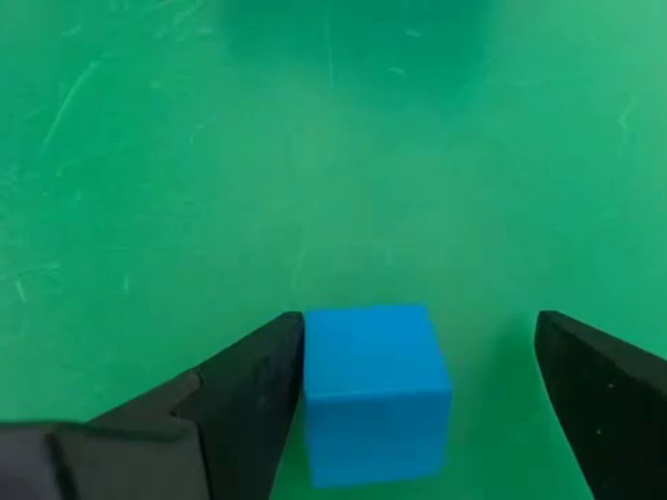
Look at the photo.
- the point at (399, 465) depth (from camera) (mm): 89
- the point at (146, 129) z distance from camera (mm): 120
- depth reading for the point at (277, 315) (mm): 108
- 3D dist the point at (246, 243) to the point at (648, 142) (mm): 117
